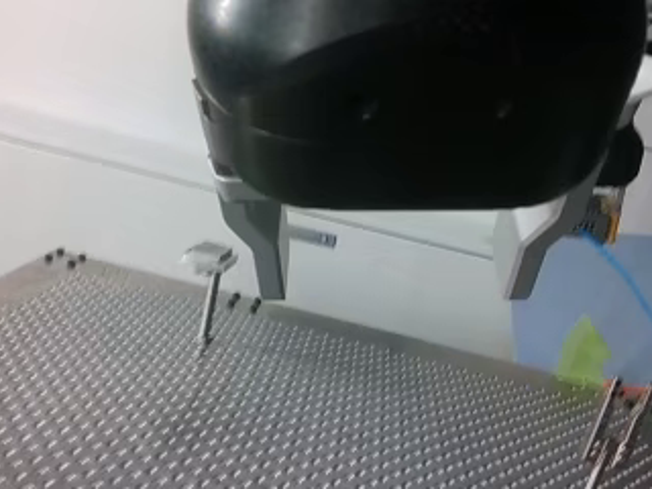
pixel column 135, row 72 depth value (cm): 150
pixel column 569, row 463 depth from viewpoint (cm): 61
pixel column 398, row 463 camera distance (cm): 55
more distant: pixel column 585, row 304 or pixel column 363, row 255: pixel column 363, row 255
depth reading for pixel column 202, row 418 (cm): 55
pixel column 532, row 451 depth value (cm): 62
